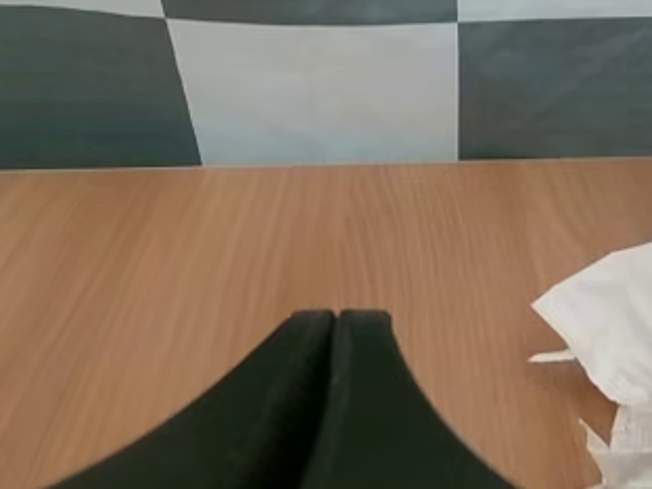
If I'm looking through this camera, how far away is point (479, 191) (cm)? Answer in a sentence.
Answer:
The distance between the lens and point (479, 191) is 42.6 centimeters.
If I'm looking through this camera, how far away is point (607, 55) (cm)? Answer in a sentence.
Answer:
The distance between the lens and point (607, 55) is 42.0 centimeters.
If I'm looking through this camera, how far away is point (456, 38) (cm)? Answer in a sentence.
Answer:
The distance between the lens and point (456, 38) is 42.2 centimeters.
If I'm looking through this camera, how far away is point (218, 214) (cm)? Answer in a sentence.
Answer:
The distance between the lens and point (218, 214) is 42.9 centimeters.
If I'm looking through this camera, how far away is point (145, 266) (cm)? Answer in a sentence.
Answer:
The distance between the lens and point (145, 266) is 39.7 centimeters.
If I'm looking through this camera, how far away is point (216, 70) (cm)? Answer in a sentence.
Answer:
The distance between the lens and point (216, 70) is 45.2 centimeters.
please estimate depth for point (187, 295)
Measure in cm. Answer in a sentence.
Answer:
The camera sees point (187, 295) at a depth of 37.5 centimeters.
What's the spatial distance between point (218, 214) and point (479, 191) (cm)? Answer in a sentence.
Answer:
The distance of point (218, 214) from point (479, 191) is about 13.6 centimeters.
